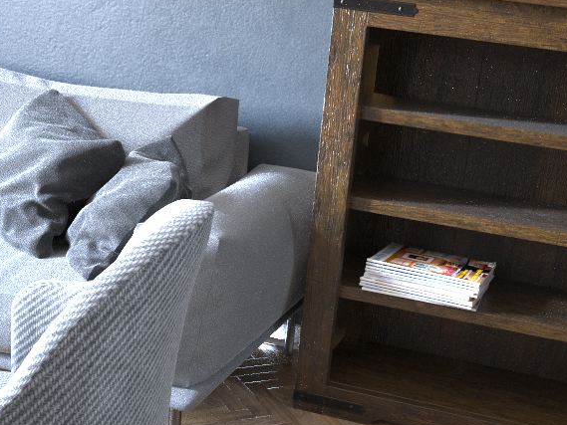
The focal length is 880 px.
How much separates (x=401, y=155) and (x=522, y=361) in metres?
0.71

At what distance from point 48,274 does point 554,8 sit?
131cm

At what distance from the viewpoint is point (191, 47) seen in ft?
9.10

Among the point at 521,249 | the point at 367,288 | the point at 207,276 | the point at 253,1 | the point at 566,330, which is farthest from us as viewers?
the point at 253,1

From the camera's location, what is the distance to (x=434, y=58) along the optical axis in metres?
2.48

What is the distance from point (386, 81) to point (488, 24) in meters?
0.53

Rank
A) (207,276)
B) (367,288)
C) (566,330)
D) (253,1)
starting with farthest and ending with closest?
(253,1) → (367,288) → (566,330) → (207,276)

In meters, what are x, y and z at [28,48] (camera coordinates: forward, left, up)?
(2.97, 0.81, 0.52)

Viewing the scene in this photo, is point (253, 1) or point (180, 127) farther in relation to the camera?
point (253, 1)

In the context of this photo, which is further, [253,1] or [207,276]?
[253,1]

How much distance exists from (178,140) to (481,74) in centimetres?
85

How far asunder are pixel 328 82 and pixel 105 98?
723 millimetres

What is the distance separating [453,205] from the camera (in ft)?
7.53

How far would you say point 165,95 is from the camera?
259 centimetres

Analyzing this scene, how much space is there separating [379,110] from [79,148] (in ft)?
2.40

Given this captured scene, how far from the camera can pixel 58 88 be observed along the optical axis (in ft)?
8.72

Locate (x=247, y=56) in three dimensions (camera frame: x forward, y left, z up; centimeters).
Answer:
(272, 10, 47)

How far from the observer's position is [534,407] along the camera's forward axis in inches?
92.3

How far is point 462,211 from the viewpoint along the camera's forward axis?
224 cm

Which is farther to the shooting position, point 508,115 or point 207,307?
point 508,115

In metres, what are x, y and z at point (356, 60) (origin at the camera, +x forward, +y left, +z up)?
(2.17, -0.18, 0.37)

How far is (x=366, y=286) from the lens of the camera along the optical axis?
7.62 ft

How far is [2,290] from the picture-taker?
81.8 inches
